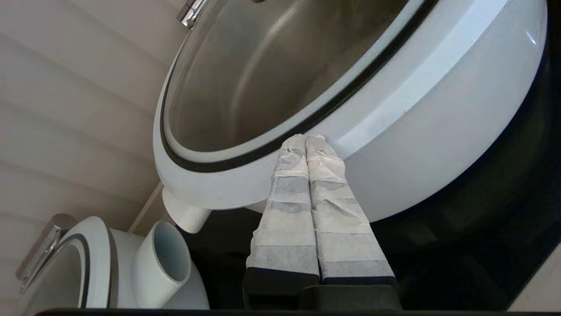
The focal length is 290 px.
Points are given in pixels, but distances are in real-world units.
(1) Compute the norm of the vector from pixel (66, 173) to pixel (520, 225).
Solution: About 51.2 centimeters.
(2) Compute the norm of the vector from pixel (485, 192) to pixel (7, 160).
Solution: About 51.9 centimeters.
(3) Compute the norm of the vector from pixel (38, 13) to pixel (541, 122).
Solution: About 48.4 centimeters.
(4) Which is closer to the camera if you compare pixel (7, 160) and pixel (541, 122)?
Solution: I'd say pixel (541, 122).
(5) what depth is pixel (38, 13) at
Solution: Roughly 31.7 centimeters.
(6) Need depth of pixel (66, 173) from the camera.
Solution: Pixel (66, 173) sits about 40.4 centimeters away.
